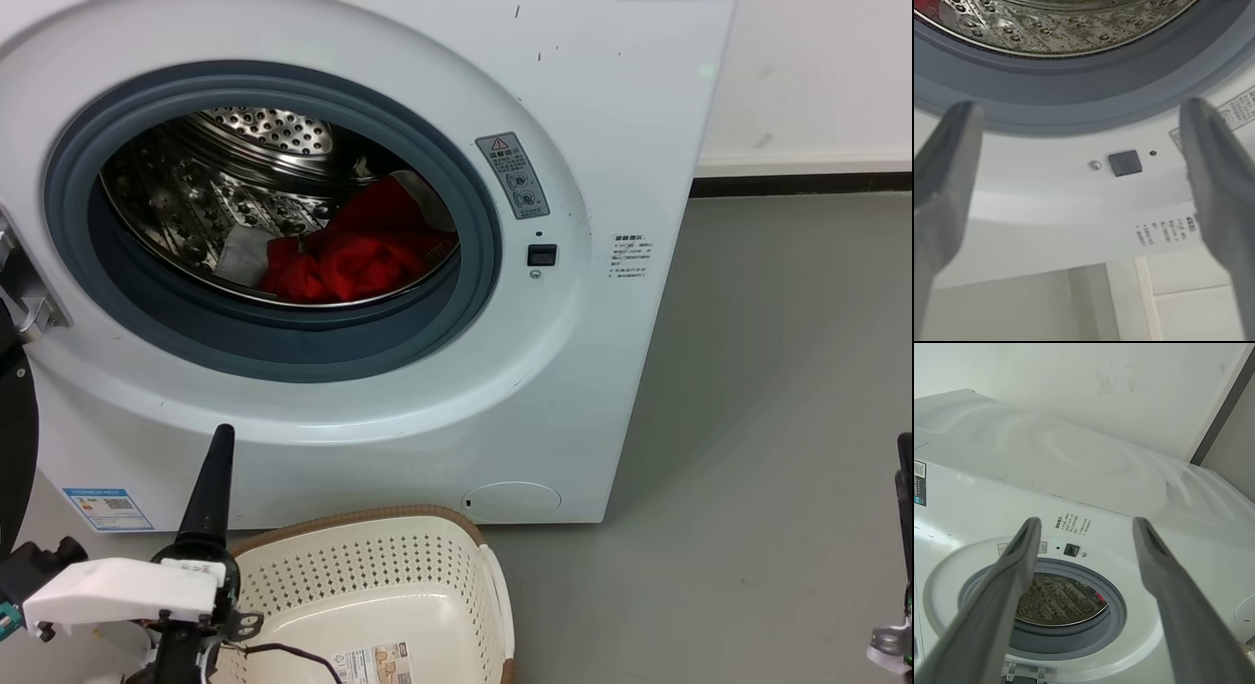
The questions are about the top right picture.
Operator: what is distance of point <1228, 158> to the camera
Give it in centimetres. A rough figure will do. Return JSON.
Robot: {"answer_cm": 9}
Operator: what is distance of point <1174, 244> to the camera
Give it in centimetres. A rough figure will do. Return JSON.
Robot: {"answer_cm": 42}
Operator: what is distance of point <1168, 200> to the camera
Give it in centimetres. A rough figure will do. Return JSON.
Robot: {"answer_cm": 39}
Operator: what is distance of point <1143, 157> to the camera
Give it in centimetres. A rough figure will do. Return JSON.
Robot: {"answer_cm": 38}
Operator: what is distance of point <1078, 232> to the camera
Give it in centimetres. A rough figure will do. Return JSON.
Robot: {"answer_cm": 41}
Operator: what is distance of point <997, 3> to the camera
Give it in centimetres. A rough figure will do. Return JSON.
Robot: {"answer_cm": 66}
